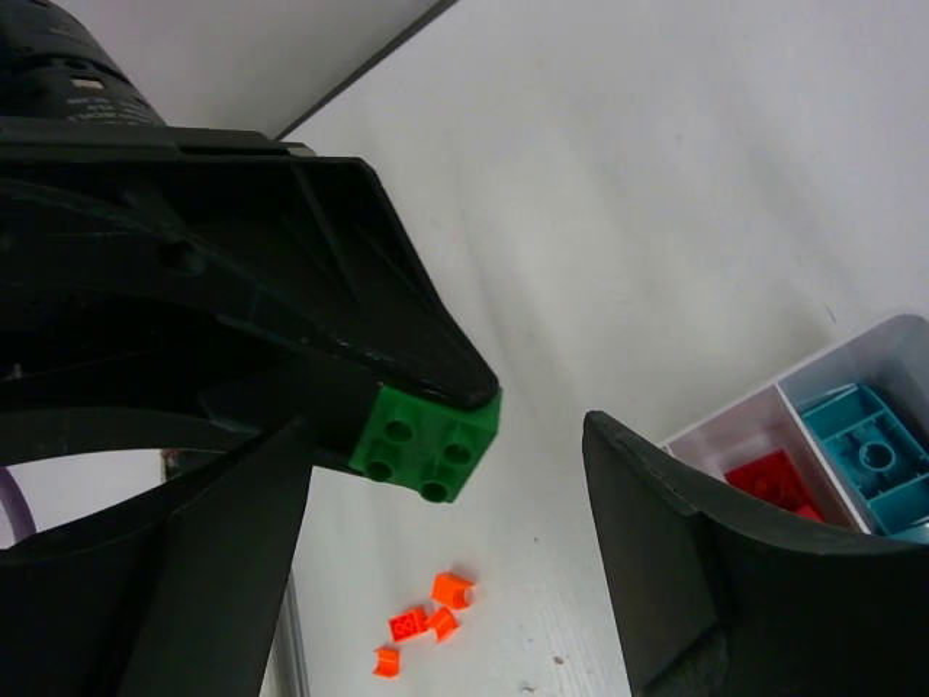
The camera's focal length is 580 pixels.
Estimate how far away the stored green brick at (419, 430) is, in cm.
14.9
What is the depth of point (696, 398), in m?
0.336
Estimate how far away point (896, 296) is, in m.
0.296
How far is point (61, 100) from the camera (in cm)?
15.7
